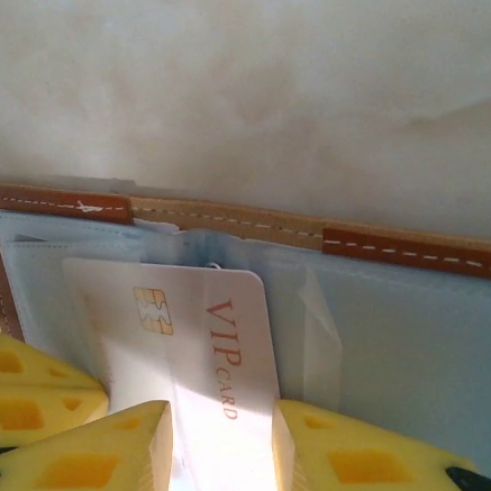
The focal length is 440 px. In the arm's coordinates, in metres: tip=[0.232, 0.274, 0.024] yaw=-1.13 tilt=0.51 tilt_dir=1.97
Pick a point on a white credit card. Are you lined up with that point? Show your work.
White credit card: at (198, 328)
Spot straight below the gripper: (236, 403)
Offset right in the picture: about -0.010 m
Offset up in the picture: about 0.017 m
Picture right, in the arm's axes = (cos(yaw), sin(yaw)) = (cos(-1.13), sin(-1.13)) = (0.427, -0.904)
Picture up, in the arm's axes = (-sin(yaw), cos(yaw)) = (0.904, 0.427)
Move = offset right * picture right + offset up * picture up = -0.010 * (0.427, -0.904) + 0.017 * (0.904, 0.427) = (0.011, 0.016) m
New position = tip + move = (0.232, 0.274) + (0.011, 0.016) = (0.243, 0.290) m
Distance to move = sqrt(0.011^2 + 0.016^2) = 0.019 m
Lined up (within 0.02 m)? 0.019 < 0.02, so yes
